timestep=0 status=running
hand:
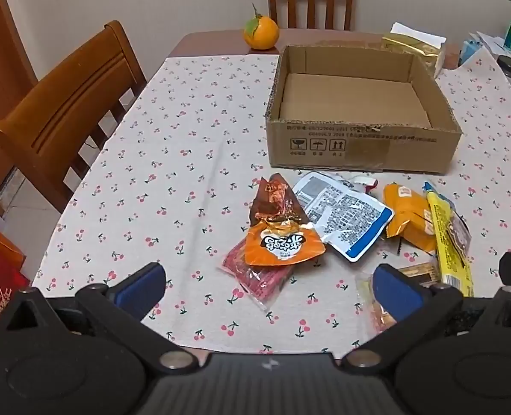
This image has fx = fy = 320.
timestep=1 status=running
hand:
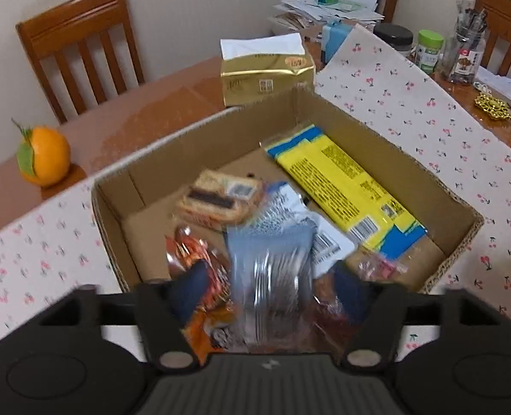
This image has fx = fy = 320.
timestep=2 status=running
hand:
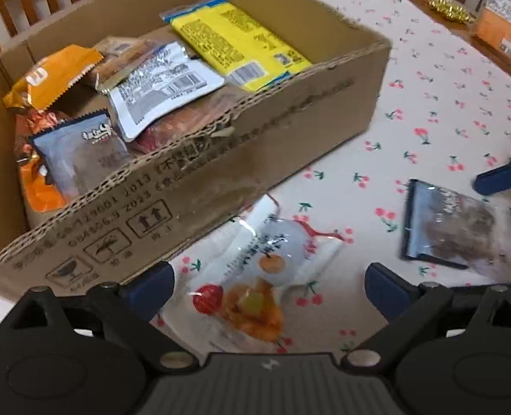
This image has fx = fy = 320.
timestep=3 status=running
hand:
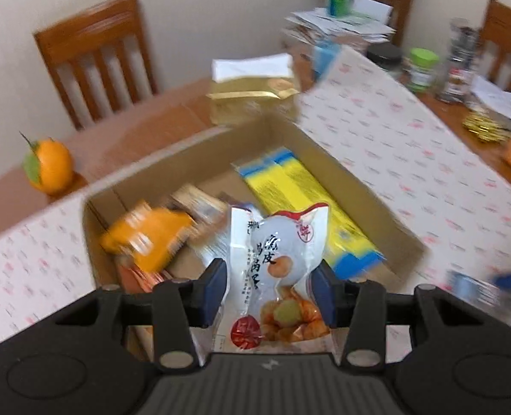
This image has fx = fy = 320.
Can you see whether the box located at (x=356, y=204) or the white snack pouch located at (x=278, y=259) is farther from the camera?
the box
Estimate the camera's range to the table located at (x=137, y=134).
488mm
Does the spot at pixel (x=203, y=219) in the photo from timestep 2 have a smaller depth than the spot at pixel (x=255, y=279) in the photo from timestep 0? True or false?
true
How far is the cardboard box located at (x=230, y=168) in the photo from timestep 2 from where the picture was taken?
148mm
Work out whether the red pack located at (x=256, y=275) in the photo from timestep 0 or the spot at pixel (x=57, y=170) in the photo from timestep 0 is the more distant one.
the spot at pixel (x=57, y=170) in the photo from timestep 0
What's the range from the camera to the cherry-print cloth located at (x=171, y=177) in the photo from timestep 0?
420mm
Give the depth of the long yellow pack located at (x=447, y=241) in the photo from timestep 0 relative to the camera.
281mm
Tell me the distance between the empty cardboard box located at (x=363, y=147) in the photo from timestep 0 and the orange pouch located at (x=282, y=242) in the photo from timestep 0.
159mm
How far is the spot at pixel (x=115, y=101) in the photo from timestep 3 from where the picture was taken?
1035mm
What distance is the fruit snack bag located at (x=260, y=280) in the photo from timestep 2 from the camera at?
167mm
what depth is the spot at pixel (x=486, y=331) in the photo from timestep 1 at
61mm
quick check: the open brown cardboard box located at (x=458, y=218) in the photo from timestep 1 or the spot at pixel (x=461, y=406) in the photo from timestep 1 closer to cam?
the spot at pixel (x=461, y=406) in the photo from timestep 1
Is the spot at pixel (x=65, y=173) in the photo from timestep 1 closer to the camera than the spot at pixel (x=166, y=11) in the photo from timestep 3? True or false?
true
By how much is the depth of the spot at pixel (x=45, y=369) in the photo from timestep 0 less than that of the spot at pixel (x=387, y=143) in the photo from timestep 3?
366mm
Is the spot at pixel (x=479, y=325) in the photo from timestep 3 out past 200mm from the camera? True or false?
false
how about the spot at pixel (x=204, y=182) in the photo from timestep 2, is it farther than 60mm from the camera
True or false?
true
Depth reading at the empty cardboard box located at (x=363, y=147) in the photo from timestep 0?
365mm
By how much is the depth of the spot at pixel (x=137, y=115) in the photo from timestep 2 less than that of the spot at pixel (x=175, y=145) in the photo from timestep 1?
113mm
